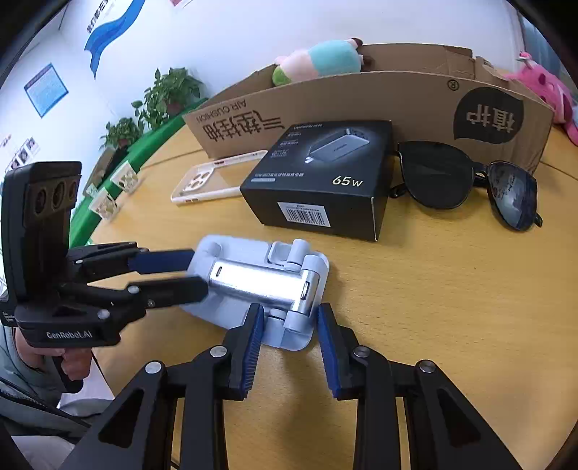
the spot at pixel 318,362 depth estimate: 0.12 m.
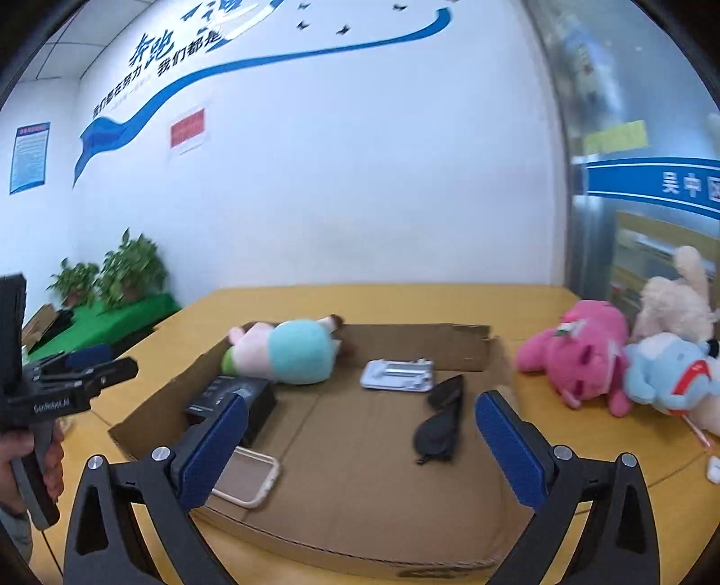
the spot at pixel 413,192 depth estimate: 0.80 m.
